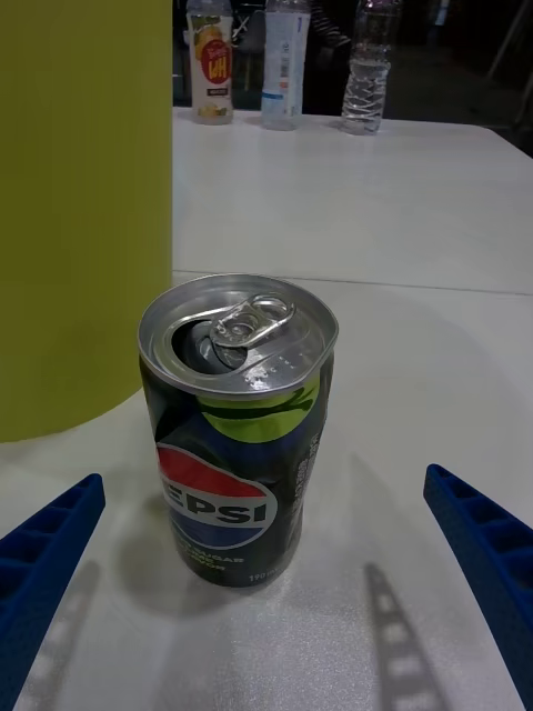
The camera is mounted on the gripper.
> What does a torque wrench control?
How tightly a bolt is turned.
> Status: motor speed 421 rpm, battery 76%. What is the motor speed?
The motor speed is 421 rpm.
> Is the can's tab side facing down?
No, it faces up.
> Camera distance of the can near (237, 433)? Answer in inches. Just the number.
4.1
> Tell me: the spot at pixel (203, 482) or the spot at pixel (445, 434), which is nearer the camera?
spot at pixel (203, 482)
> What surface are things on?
A white tabletop.
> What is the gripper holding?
The gripper isn't holding anything; its jaws are open.
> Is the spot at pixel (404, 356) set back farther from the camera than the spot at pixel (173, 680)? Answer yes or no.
yes
